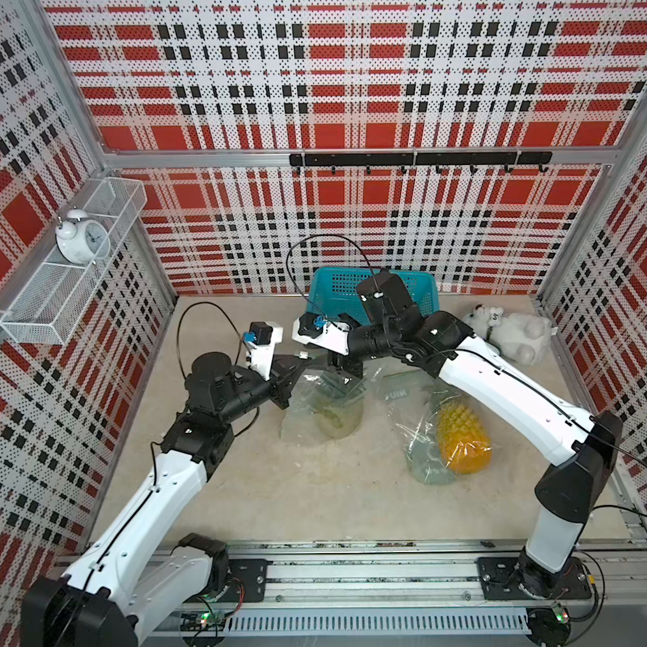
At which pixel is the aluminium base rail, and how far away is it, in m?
(374, 593), 0.741 m
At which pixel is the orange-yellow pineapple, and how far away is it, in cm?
(465, 437), 82.6 cm
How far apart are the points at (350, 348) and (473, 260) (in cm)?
73.2
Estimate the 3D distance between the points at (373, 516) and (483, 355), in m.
0.494
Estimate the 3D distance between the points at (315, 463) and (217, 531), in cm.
24.1
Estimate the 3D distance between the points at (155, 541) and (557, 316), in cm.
121.0
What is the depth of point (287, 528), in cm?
81.9
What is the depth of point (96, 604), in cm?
38.6
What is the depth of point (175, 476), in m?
0.509
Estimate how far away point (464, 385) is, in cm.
51.7
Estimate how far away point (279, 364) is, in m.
0.667
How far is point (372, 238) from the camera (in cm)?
113.7
